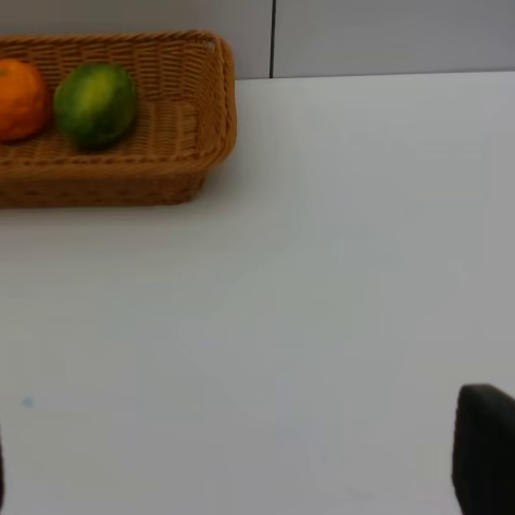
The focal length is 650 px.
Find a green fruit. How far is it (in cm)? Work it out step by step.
Location: (95, 101)
Endpoints: (95, 64), (95, 147)
Size in the image = 147 - 64 = 83 px
Actual size ≈ 7.0 cm
Distance = focal length · actual size / size in the image = 650 · 7.0 / 83 = 54.8 cm
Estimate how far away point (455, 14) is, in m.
0.628
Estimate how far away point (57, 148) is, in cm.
60.1
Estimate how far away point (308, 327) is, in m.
0.463
